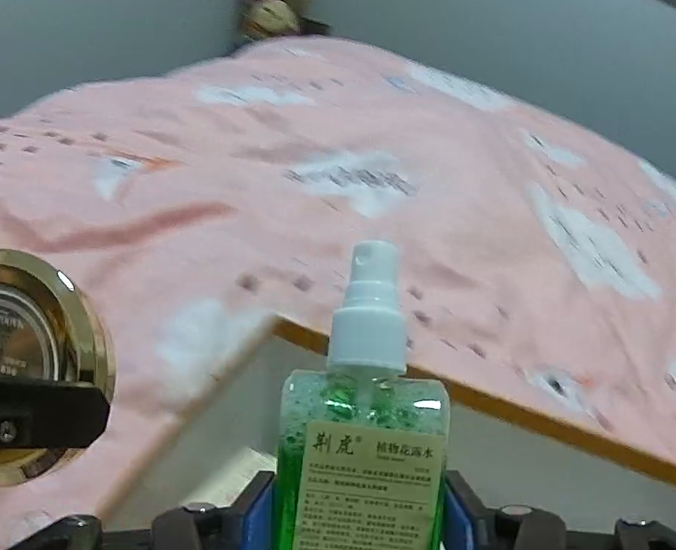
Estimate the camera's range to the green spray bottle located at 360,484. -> about 0.119 m
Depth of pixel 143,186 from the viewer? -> about 0.594 m
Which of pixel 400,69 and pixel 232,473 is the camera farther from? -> pixel 400,69
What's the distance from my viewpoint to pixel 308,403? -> about 0.127 m
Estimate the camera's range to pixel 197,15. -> about 1.940 m
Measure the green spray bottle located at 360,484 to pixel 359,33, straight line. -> about 2.290 m
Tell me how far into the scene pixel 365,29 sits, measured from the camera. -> about 2.137 m
